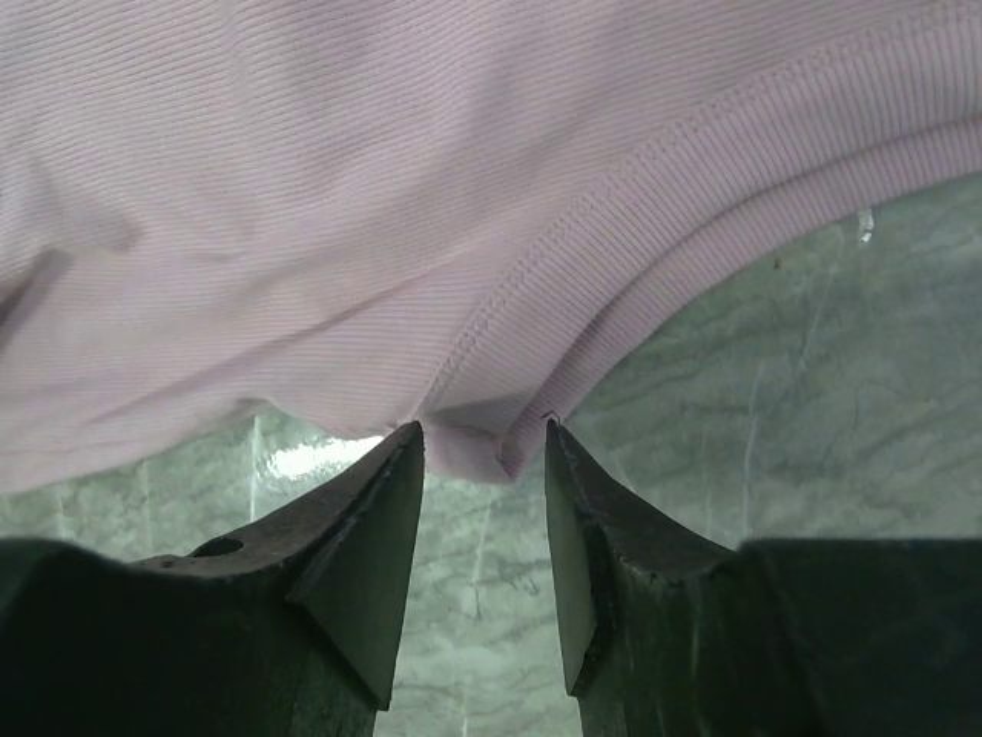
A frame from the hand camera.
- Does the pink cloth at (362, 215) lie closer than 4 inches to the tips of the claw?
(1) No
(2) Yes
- (2)
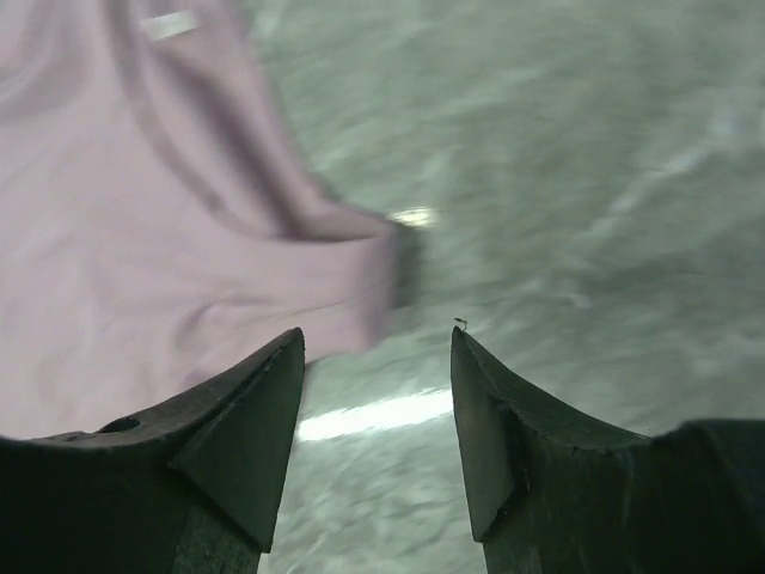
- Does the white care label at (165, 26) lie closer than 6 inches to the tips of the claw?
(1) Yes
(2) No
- (2)
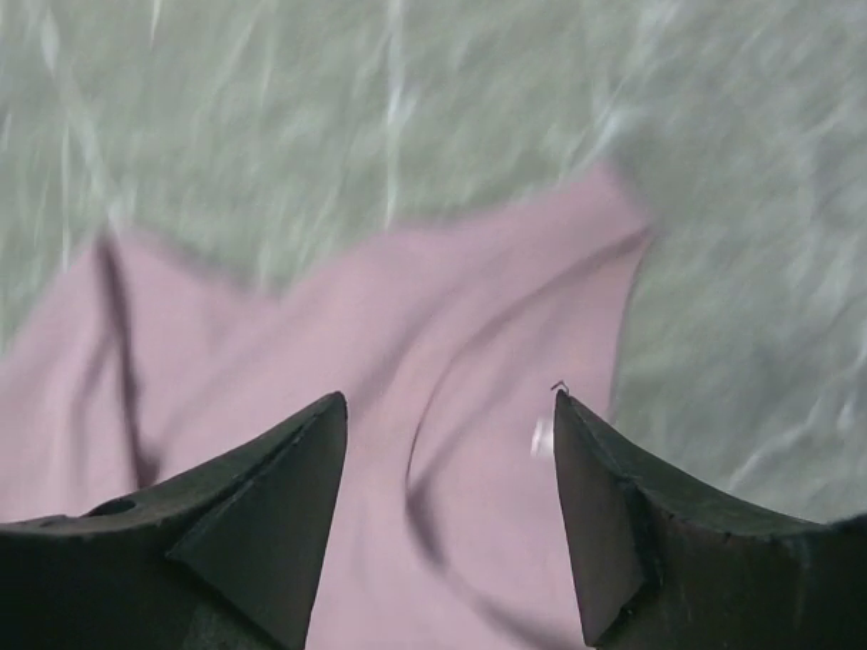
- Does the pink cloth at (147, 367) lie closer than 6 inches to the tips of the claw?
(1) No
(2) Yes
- (1)
